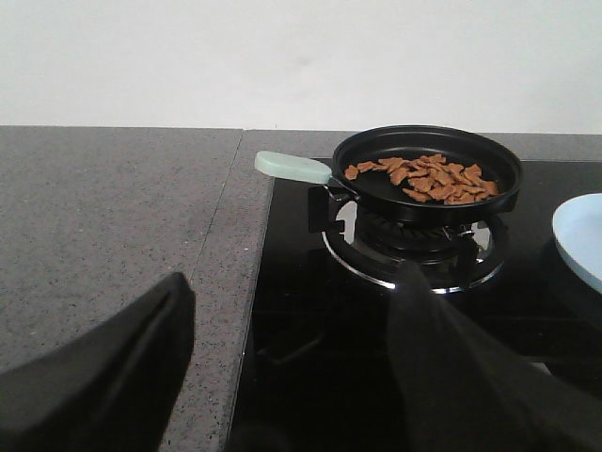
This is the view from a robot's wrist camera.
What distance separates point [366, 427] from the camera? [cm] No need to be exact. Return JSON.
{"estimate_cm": 29}
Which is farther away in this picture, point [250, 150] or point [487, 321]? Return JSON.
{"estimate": "point [250, 150]"}
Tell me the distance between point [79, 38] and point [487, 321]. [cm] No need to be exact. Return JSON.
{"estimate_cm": 62}
